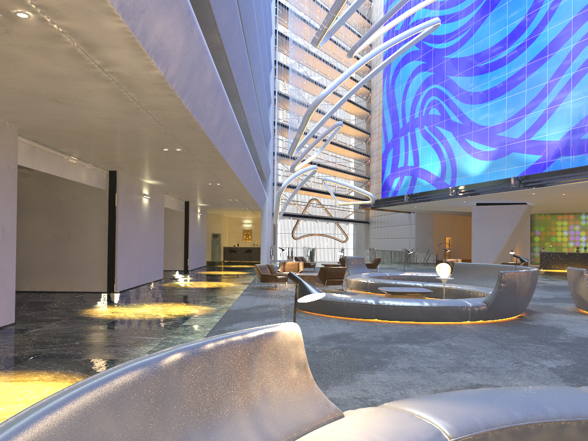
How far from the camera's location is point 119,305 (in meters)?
11.6

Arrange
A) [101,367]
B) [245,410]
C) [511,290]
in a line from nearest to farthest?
[245,410] < [101,367] < [511,290]

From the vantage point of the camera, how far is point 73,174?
12131mm

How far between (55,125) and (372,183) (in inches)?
2009

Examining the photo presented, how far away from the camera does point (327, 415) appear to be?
3.11m

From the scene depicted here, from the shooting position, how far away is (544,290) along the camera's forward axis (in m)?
16.8

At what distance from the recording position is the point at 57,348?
22.8 ft

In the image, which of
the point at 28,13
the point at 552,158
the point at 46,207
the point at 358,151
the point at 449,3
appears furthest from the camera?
the point at 358,151

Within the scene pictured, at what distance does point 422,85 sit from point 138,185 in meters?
24.9

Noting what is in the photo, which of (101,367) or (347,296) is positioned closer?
(101,367)

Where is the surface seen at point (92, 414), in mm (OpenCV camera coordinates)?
(-678, 593, 1710)

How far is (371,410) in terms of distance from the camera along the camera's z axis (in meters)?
3.25

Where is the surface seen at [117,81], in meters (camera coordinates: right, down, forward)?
(-2.20, -1.94, 6.33)

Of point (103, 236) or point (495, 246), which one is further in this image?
point (495, 246)

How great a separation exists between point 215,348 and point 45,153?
9.74m

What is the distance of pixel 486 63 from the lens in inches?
1131

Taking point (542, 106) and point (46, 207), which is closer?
point (46, 207)

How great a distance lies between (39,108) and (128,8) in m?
3.92

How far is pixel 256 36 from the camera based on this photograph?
1918cm

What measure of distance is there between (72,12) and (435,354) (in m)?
5.75

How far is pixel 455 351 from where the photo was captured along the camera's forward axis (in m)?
7.07

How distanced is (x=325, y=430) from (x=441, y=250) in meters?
45.3

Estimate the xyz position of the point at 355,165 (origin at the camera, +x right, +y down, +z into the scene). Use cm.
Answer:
(683, -799, 5628)
